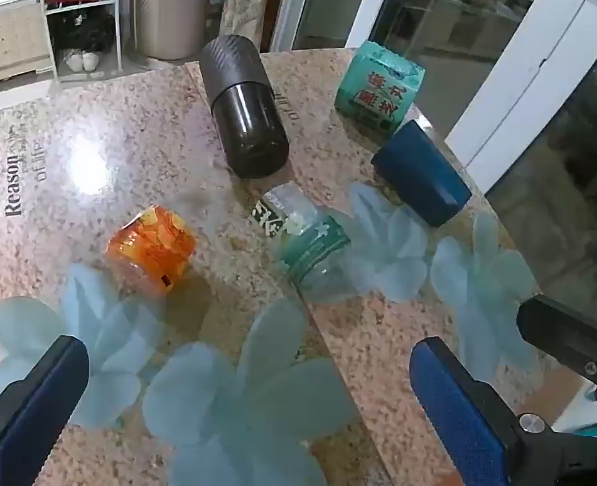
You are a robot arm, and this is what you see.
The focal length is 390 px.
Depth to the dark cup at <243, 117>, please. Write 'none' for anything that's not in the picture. 377 mm.
